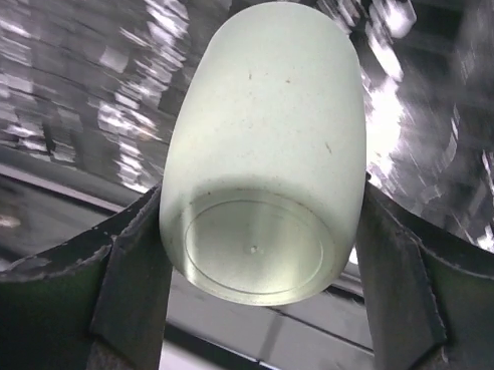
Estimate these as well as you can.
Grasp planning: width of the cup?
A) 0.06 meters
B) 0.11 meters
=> A) 0.06 meters
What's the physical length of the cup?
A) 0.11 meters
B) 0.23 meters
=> A) 0.11 meters
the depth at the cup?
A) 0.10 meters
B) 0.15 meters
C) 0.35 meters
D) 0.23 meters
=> A) 0.10 meters
